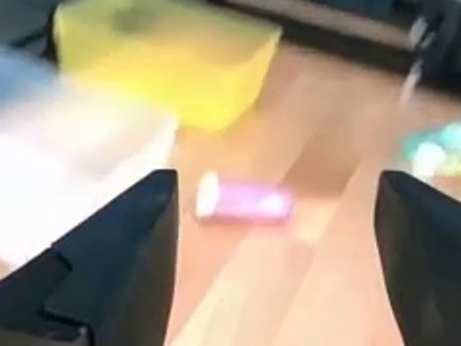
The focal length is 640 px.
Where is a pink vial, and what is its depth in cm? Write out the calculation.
Pixel: (228, 201)
Opposite edges: (197, 196), (291, 200)
Span in pixels = sqrt((291 - 197)^2 + (200 - 196)^2) = 94 px
Physical span: about 6.8 cm
Depth = focal length * physical span / span in pixels = 640 * 6.8 / 94 = 46.3 cm
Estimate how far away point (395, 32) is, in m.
0.87
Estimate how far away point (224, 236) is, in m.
0.43
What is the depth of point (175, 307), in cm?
36.7
